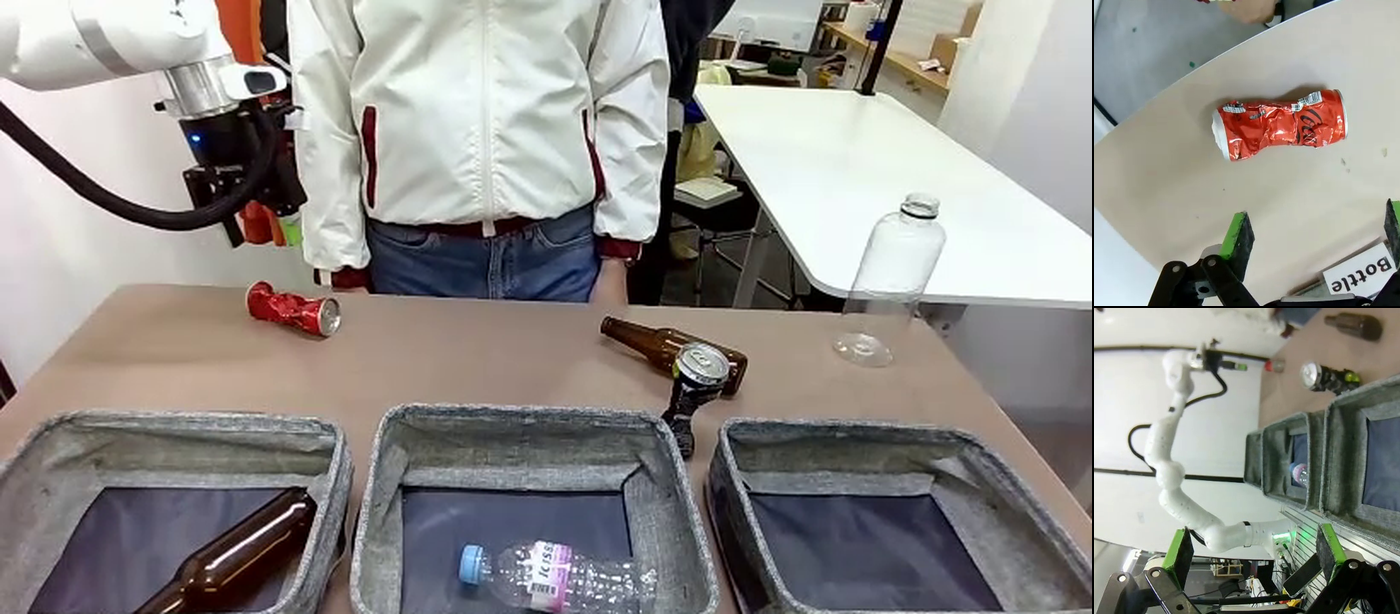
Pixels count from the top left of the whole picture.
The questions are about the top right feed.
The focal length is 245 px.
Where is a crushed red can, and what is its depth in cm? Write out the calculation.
Position in the image: (1279, 124)
Edges: (1213, 134), (1345, 112)
Size in pixels = sqrt((1345 - 1213)^2 + (134 - 112)^2) = 134 px
True size: about 12.1 cm
Distance from the camera = focal length * true size / size in pixels = 245 * 12.1 / 134 = 22.1 cm
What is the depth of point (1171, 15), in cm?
90.0
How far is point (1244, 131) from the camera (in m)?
0.21
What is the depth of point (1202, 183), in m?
0.28
